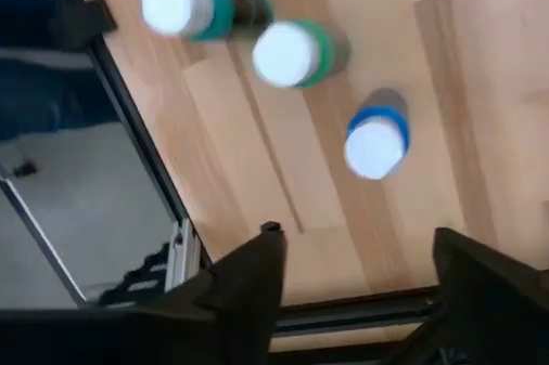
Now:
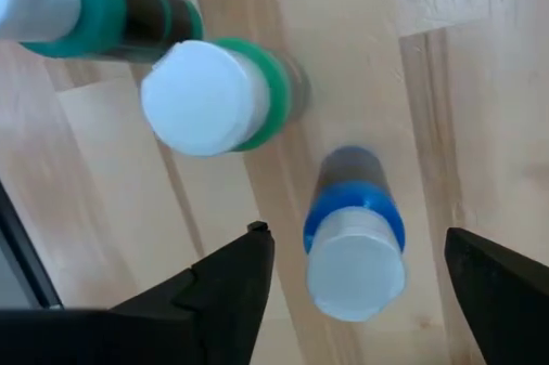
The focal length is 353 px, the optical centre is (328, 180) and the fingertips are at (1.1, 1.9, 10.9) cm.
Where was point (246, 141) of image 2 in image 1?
[305, 80]
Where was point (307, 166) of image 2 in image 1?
[352, 105]
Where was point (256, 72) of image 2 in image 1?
[311, 40]
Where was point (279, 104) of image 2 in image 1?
[325, 58]
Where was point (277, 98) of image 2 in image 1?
[324, 54]
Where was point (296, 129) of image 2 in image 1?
[344, 78]
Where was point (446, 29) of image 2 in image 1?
out of view
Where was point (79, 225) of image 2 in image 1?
[198, 161]
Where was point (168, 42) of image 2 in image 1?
[259, 24]
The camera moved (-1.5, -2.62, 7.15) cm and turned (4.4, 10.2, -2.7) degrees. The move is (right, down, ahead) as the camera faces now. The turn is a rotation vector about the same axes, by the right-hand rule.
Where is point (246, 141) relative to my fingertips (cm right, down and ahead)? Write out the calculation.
Same point in image 1: (305, 80)
Lens distortion: small
With the camera's turn undone = (305, 80) rotated by (-4.4, -10.2, 2.7) degrees = (246, 104)
Parallax in y = 104 - 141 = -37 px
Pixels from centre = 104 - 180 = -76 px
Depth = (focal length · move down - pixels from centre · move ahead) / parallax = (353 · (-2.62) - (-76) · 7.15) / (-37) = (-924.86 - (-543.4)) / (-37) = -381.46 / (-37) = 10.3 cm
Right of the camera = (x - centre x) · depth / focal length = (246 - 328) · 10.3 / 353 = -2.4 cm
Down from the camera = (y - centre y) · depth / focal length = (141 - 180) · 10.3 / 353 = -1.1 cm
From the fingertips = (right, down, depth) - fingertips = (-2.4, -1.1, 10.3) - (1.1, 1.9, 10.9) = (-3.5, -3.0, -0.6) cm
Between the fingers? no
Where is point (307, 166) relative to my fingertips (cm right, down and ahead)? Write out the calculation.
Same point in image 1: (352, 105)
Lens distortion: small
With the camera's turn undone = (352, 105) rotated by (-4.4, -10.2, 2.7) degrees = (292, 133)
Parallax in y = 133 - 166 = -33 px
Pixels from centre = 133 - 180 = -47 px
Depth = (focal length · move down - pixels from centre · move ahead) / parallax = (353 · (-2.62) - (-47) · 7.15) / (-33) = (-924.86 - (-336.05)) / (-33) = -588.81 / (-33) = 17.8 cm
Right of the camera = (x - centre x) · depth / focal length = (307 - 328) · 17.8 / 353 = -1.1 cm
Down from the camera = (y - centre y) · depth / focal length = (166 - 180) · 17.8 / 353 = -0.7 cm
From the fingertips = (right, down, depth) - fingertips = (-1.1, -0.7, 17.8) - (1.1, 1.9, 10.9) = (-2.2, -2.6, 6.9) cm
Between the fingers? no
